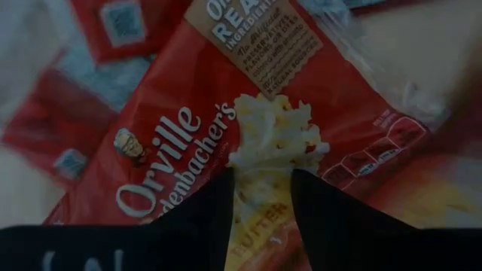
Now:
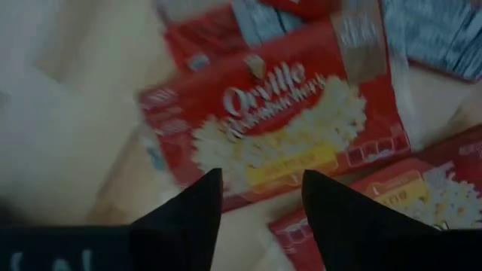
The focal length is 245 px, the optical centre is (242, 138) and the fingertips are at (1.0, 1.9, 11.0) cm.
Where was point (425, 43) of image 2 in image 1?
out of view
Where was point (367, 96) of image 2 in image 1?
[306, 99]
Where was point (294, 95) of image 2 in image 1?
[202, 147]
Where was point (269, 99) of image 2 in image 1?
[174, 170]
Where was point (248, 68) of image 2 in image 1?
[121, 152]
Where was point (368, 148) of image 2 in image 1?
[356, 160]
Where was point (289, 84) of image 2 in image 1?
[186, 138]
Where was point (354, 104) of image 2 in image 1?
[293, 120]
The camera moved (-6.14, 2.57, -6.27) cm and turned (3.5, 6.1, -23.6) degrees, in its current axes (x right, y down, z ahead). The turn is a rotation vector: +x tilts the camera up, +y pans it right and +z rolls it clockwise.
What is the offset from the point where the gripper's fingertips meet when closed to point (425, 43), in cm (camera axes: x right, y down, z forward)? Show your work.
Same point in image 1: out of view, so can't triangulate
Estimated depth ≈ 15.3 cm
Right of the camera ≈ 11.6 cm
Down from the camera ≈ -6.0 cm
From the fingertips = (right, down, depth) - fingertips = (11.6, -6.0, 15.3) - (1.0, 1.9, 11.0) = (10.6, -7.9, 4.3) cm
Would closing now pinch that exact spot? no
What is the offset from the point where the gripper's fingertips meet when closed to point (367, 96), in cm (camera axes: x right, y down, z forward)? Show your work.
Same point in image 1: (306, 99)
Lens distortion: small
With the camera's turn undone = (306, 99) rotated by (-3.5, -6.1, 23.6) degrees = (286, 137)
Parallax in x = 286 - 367 = -81 px
Pixels from centre = 286 - 242 = 44 px
Depth = (focal length · move right - pixels from centre · move ahead) / parallax = (245 · (-6.14) - 44 · (-6.27)) / (-81) = (-1504.3 - (-275.88)) / (-81) = -1228.42 / (-81) = 15.2 cm
Right of the camera = (x - centre x) · depth / focal length = (367 - 242) · 15.2 / 245 = 7.8 cm
Down from the camera = (y - centre y) · depth / focal length = (96 - 138) · 15.2 / 245 = -2.6 cm
From the fingertips = (right, down, depth) - fingertips = (7.8, -2.6, 15.2) - (1.0, 1.9, 11.0) = (6.8, -4.5, 4.2) cm
Would closing now pinch that exact spot? no
